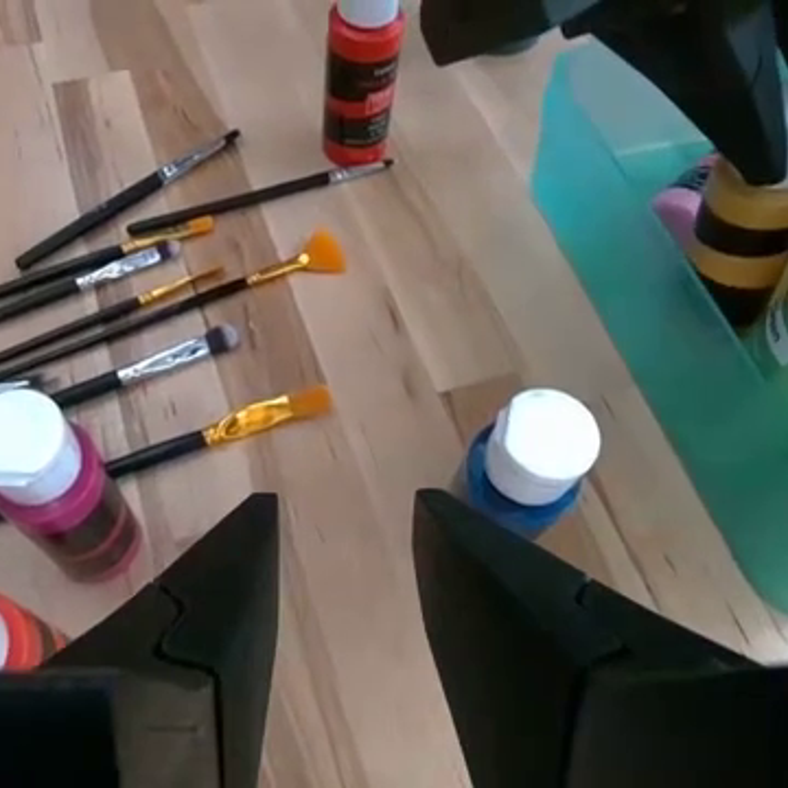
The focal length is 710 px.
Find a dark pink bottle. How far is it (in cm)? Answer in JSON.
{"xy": [36, 460], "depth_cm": 18.5}
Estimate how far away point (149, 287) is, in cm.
33.2
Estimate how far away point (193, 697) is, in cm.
5.1
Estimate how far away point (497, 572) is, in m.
0.076
